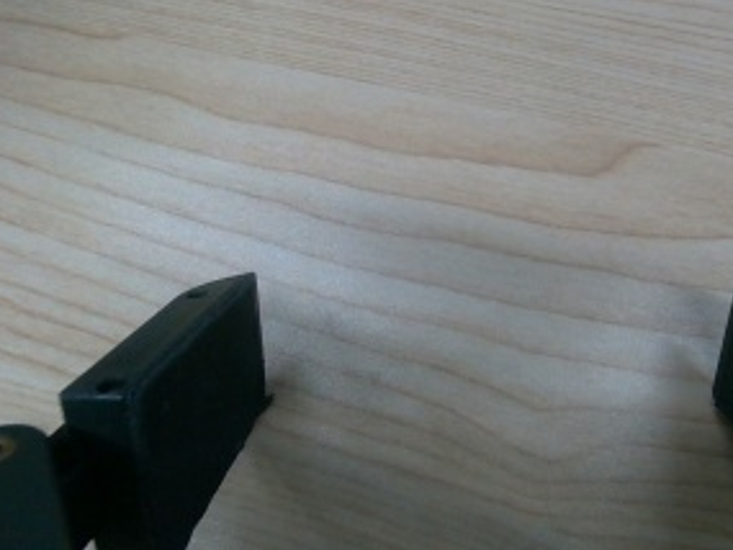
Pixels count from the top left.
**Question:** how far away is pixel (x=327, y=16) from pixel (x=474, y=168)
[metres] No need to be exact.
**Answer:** 0.06 m.

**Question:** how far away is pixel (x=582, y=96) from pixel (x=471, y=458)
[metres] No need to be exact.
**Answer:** 0.09 m.

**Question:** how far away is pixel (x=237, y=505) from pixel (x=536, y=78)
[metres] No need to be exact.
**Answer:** 0.11 m.

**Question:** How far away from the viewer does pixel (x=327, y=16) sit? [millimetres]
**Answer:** 152 mm.

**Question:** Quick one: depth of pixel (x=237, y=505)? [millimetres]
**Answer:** 95 mm.

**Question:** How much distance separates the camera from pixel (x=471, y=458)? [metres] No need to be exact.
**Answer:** 0.09 m.

